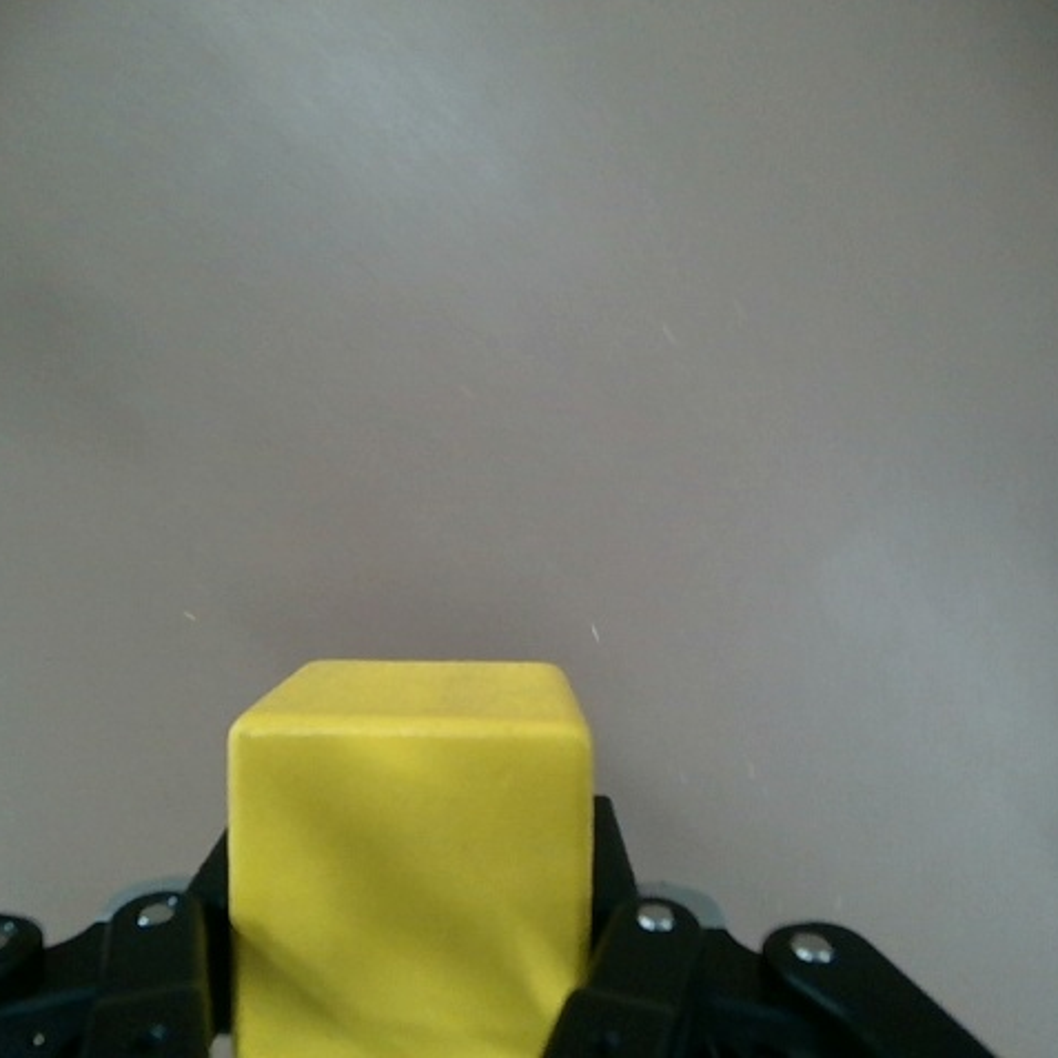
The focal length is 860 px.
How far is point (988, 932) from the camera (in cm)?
45.5
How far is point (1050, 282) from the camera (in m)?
0.394
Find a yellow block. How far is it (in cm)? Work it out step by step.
Pixel: (409, 797)
Edge pixels: (231, 859), (588, 859)
Apparent size = 588 - 231 = 357 px
Real size ≈ 4.8 cm
Distance from the camera = focal length × real size / apparent size = 860 × 4.8 / 357 = 11.6 cm
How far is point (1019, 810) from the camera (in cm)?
44.2
